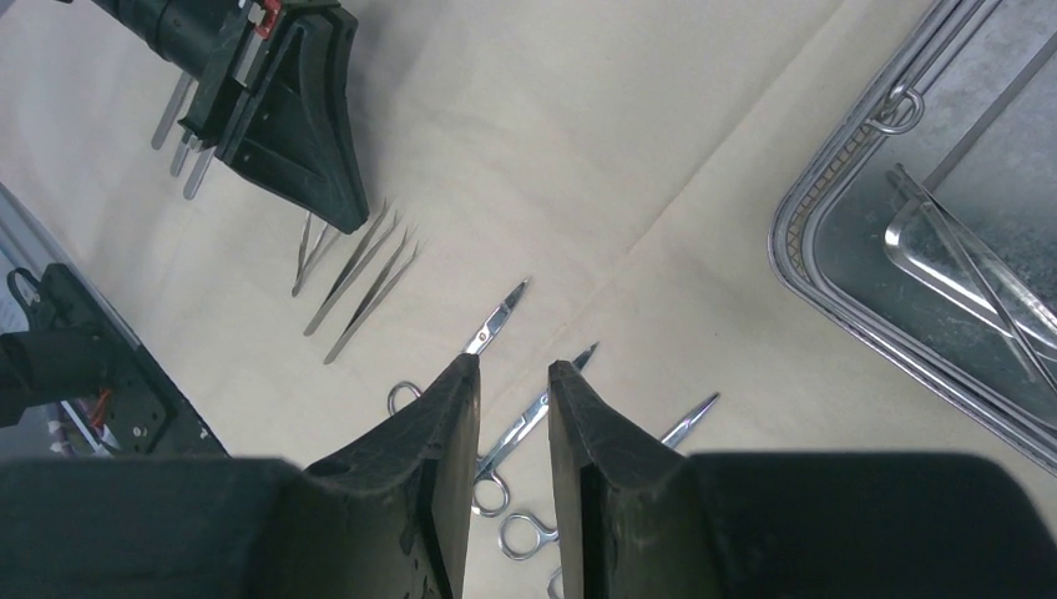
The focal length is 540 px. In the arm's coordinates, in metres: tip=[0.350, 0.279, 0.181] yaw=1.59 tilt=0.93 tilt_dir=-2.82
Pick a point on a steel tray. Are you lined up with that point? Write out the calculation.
Steel tray: pixel (873, 287)
Spot straight below the gripper: (623, 336)
Error right in the picture: about 0.119 m
Error up in the picture: about 0.026 m
Picture right, in the arm's axes = (cos(yaw), sin(yaw)) = (cos(1.59), sin(1.59)) = (-0.019, 1.000)
Picture up, in the arm's axes = (-sin(yaw), cos(yaw)) = (-1.000, -0.019)
Move = error right * picture right + error up * picture up = 0.119 * (-0.019, 1.000) + 0.026 * (-1.000, -0.019) = (-0.028, 0.119) m
Target = tip + move = (0.350, 0.279) + (-0.028, 0.119) = (0.322, 0.398) m
Length of the move = sqrt((-0.028)^2 + 0.119^2) = 0.122 m
Lined up (within 0.02 m)? 0.122 >= 0.02, so no
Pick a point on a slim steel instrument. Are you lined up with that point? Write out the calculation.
Slim steel instrument: pixel (975, 265)
Spot straight below the gripper: (623, 336)
Error right in the picture: about 0.157 m
Error up in the picture: about 0.036 m
Picture right, in the arm's axes = (cos(yaw), sin(yaw)) = (cos(1.59), sin(1.59)) = (-0.019, 1.000)
Picture up, in the arm's axes = (-sin(yaw), cos(yaw)) = (-1.000, -0.019)
Move = error right * picture right + error up * picture up = 0.157 * (-0.019, 1.000) + 0.036 * (-1.000, -0.019) = (-0.039, 0.156) m
Target = tip + move = (0.350, 0.279) + (-0.039, 0.156) = (0.311, 0.435) m
Length of the move = sqrt((-0.039)^2 + 0.156^2) = 0.161 m
Lined up (within 0.02 m)? 0.161 >= 0.02, so no
